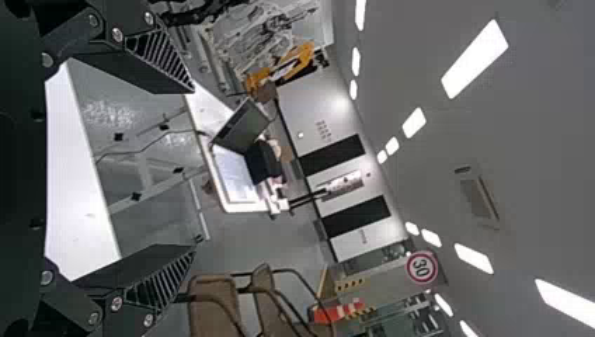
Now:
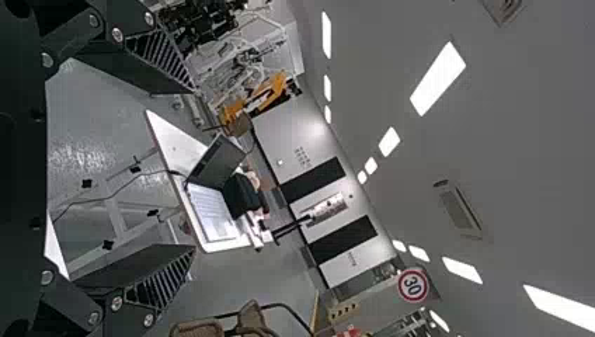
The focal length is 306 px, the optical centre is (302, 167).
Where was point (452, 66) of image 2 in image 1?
[493, 46]
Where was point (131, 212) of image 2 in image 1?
[158, 168]
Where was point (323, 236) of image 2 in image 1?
[337, 211]
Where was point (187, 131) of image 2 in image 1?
[215, 94]
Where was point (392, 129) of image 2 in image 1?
[419, 110]
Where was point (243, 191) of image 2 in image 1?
[265, 158]
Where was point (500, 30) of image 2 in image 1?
[553, 12]
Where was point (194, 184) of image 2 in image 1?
[219, 146]
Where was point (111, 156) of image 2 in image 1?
[140, 113]
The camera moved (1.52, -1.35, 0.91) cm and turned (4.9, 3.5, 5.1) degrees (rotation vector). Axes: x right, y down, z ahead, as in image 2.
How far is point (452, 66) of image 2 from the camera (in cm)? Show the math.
Same point in image 1: (493, 46)
Lens distortion: small
With the camera's turn undone = (493, 46) rotated by (-4.9, -3.5, -5.1) degrees = (453, 64)
Shift in y = 64 - 66 = -2 px, too small to triangulate
Estimated depth: about 262.4 cm
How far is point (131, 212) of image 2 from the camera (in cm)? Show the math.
Same point in image 1: (158, 168)
Lens distortion: small
With the camera's turn undone = (158, 168) rotated by (-4.9, -3.5, -5.1) degrees = (135, 209)
Shift in x = 135 - 131 = 4 px, too small to triangulate
Estimated depth: about 203.9 cm
